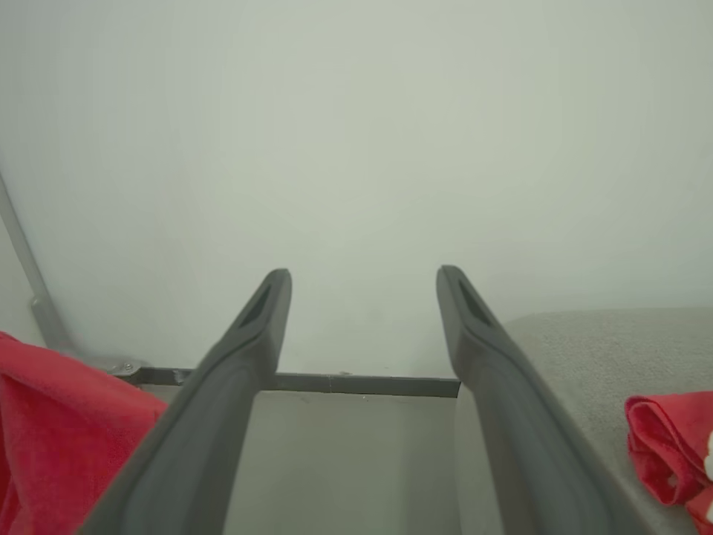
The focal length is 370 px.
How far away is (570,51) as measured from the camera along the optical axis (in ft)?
1.648

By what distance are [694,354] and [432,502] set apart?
43.2 centimetres

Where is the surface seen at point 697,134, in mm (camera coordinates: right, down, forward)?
(490, -192, 526)

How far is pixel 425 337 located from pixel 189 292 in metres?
0.497

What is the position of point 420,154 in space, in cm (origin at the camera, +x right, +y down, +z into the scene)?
(10.0, -18.0, 59.0)

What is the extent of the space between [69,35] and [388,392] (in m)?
0.879

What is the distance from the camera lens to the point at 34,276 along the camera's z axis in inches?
30.55

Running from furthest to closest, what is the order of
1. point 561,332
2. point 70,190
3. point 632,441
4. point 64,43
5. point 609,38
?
point 70,190, point 64,43, point 609,38, point 561,332, point 632,441

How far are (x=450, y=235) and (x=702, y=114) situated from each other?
1.267 feet

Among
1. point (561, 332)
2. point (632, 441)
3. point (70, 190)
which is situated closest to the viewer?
point (632, 441)

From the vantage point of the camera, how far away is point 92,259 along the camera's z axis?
2.471 ft

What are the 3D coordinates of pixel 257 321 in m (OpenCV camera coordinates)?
(-0.024, 0.013, 0.090)

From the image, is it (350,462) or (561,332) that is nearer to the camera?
(561,332)

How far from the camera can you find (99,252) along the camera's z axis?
0.745 meters

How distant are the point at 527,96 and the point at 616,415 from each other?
1.452 ft

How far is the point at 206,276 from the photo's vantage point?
74.0 cm

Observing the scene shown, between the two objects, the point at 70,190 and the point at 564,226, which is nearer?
the point at 564,226

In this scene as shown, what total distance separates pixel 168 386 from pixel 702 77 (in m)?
1.139

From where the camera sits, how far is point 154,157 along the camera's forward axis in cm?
64.5

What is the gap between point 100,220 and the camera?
28.04 inches

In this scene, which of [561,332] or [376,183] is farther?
[376,183]

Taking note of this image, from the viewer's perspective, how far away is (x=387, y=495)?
1.970 feet

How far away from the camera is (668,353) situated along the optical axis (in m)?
0.334
